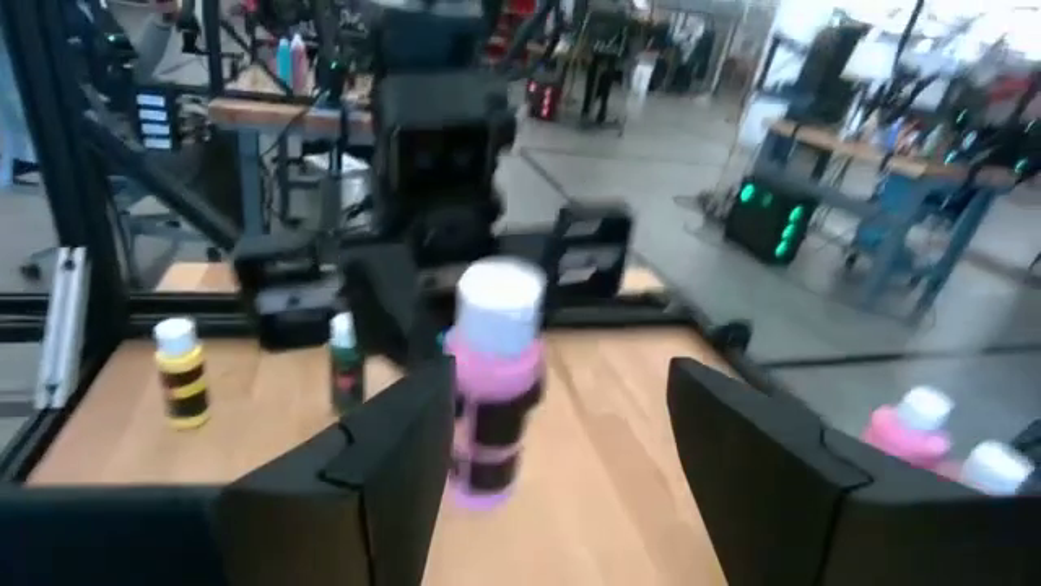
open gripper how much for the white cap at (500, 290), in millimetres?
27 millimetres, roughly.
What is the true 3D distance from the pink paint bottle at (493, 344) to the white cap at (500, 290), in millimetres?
That's roughly 17 millimetres.
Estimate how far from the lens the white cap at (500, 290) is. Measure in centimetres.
17.0 centimetres from the camera.
